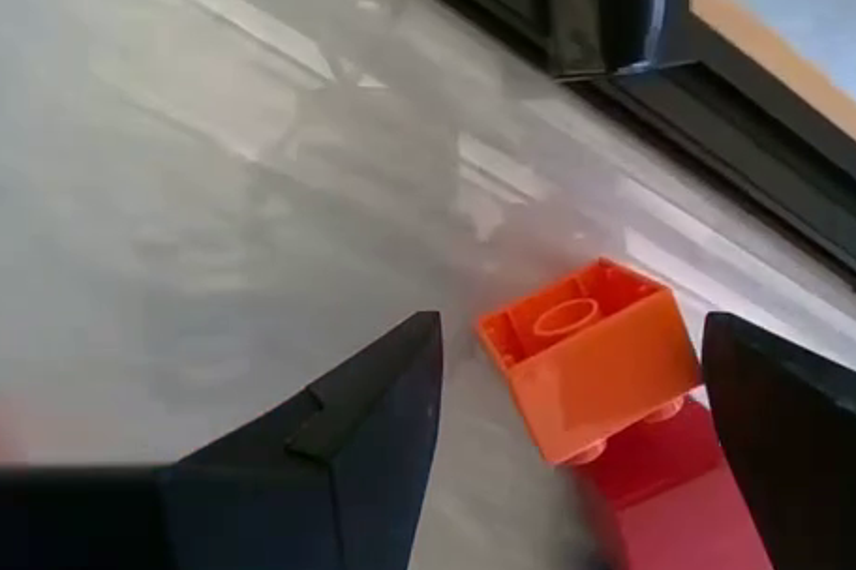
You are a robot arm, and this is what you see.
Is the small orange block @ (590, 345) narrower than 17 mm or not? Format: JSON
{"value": false}
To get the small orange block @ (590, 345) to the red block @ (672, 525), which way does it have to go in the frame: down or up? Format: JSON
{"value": "down"}
